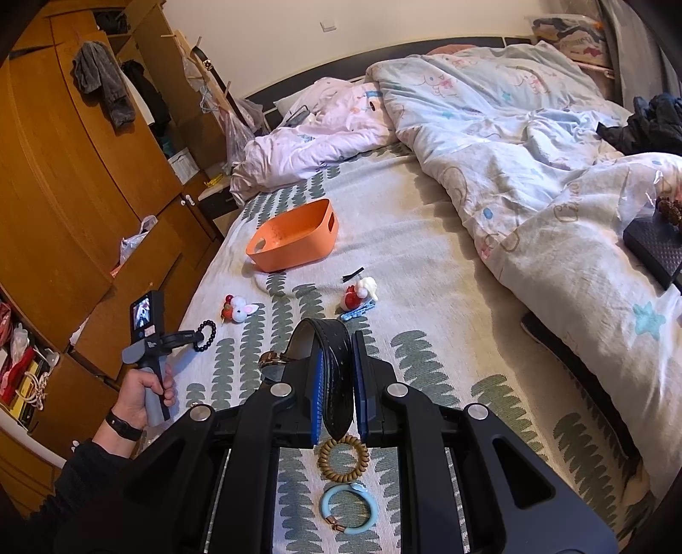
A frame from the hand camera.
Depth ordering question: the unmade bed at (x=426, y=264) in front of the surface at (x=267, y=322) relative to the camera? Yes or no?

yes

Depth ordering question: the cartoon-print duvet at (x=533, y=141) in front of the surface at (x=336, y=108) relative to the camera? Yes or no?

yes

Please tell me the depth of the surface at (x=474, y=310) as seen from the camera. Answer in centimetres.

31.7 centimetres

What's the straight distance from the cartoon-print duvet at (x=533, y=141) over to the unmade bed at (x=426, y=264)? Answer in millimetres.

456 millimetres

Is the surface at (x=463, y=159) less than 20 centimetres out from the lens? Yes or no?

no

